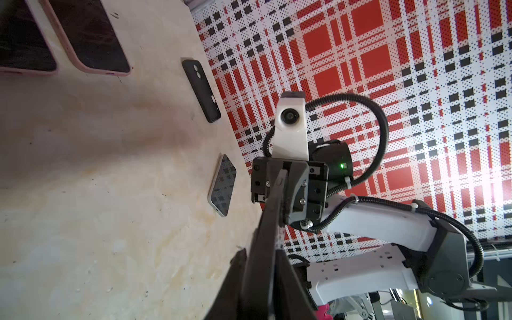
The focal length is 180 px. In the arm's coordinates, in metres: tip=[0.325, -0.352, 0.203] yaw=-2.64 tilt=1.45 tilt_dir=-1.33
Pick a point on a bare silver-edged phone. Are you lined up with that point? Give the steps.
Bare silver-edged phone: at (223, 184)
Spot straight below the gripper: (45, 304)
Offset right in the image ≈ 0.182 m
Offset up in the image ≈ 0.247 m
Image right, in the arm's axes = (cos(yaw), sin(yaw)) = (cos(-2.64), sin(-2.64)) = (-0.877, -0.481)
Image up, in the arm's axes = (-sin(yaw), cos(yaw)) = (0.481, -0.877)
Move = offset right · image right + offset up · image up = 0.182 · (-0.877, -0.481) + 0.247 · (0.481, -0.877) = (-0.041, -0.304) m
Goal = tip + move = (0.325, -0.352) + (-0.041, -0.304) = (0.284, -0.656) m
Length of the move = √((-0.041)² + (-0.304)²) = 0.307 m
Lined up (within 0.02 m)? 0.307 ≥ 0.02, so no
